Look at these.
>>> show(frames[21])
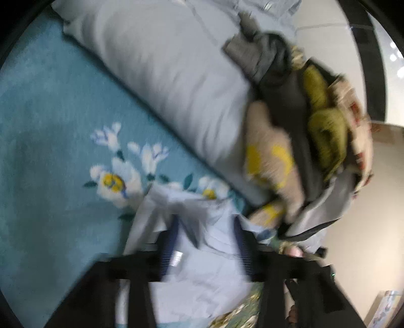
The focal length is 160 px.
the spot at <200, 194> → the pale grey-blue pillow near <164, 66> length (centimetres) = 16
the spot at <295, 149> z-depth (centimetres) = 19
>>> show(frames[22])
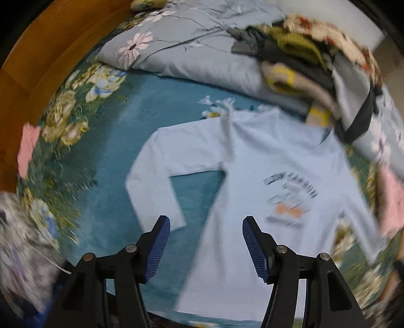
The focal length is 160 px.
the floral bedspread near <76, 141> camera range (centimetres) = 34
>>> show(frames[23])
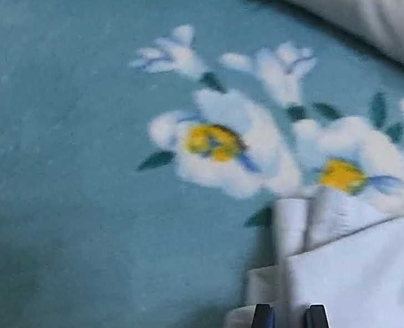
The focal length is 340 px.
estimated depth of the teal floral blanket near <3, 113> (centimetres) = 12
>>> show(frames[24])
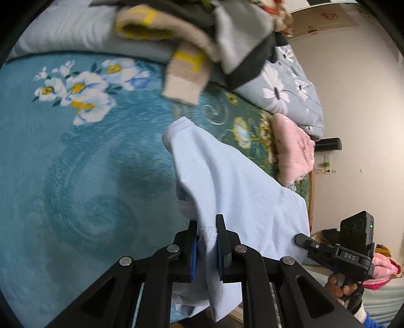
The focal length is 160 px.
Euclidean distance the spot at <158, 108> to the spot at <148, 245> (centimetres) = 25
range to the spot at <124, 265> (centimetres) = 6
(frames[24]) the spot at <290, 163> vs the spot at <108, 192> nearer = spot at <108, 192>
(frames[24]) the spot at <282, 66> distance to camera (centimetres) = 54
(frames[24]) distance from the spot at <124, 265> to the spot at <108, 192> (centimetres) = 18
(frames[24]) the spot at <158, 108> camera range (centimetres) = 26
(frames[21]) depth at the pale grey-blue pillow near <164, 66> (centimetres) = 11
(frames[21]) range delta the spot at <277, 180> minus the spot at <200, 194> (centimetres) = -3
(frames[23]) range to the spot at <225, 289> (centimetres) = 13
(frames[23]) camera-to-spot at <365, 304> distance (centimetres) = 12
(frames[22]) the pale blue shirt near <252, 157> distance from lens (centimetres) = 32
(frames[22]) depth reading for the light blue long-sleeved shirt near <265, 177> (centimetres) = 31
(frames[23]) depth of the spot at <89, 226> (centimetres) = 12
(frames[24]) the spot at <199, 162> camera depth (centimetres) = 13
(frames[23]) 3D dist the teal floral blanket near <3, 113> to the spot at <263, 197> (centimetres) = 12
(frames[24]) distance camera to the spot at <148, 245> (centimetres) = 24
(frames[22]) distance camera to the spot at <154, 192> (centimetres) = 31
